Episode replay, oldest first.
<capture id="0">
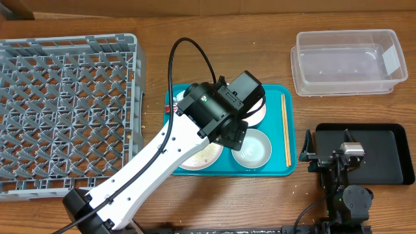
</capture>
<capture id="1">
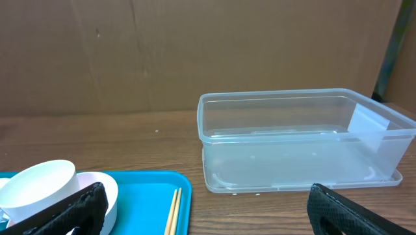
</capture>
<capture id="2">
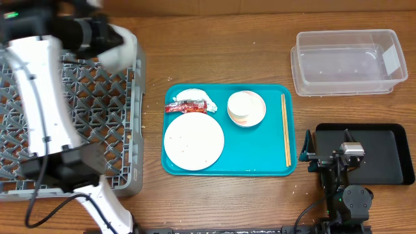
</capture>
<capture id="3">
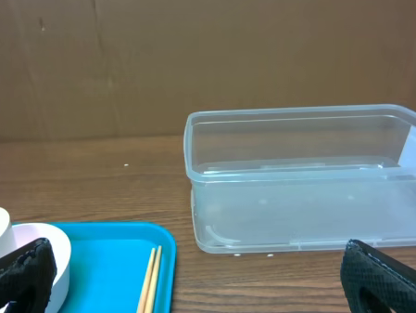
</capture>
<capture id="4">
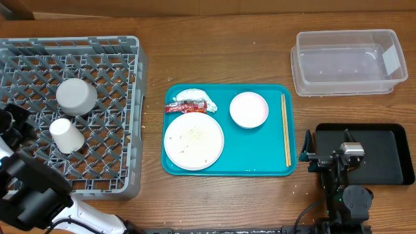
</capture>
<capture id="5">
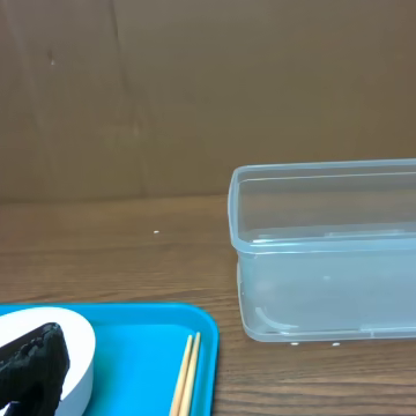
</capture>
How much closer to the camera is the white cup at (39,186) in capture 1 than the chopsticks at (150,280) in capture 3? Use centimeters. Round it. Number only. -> 6
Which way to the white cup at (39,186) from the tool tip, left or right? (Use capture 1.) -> left
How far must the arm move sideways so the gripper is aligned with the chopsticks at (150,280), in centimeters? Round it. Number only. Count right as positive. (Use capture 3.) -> -5
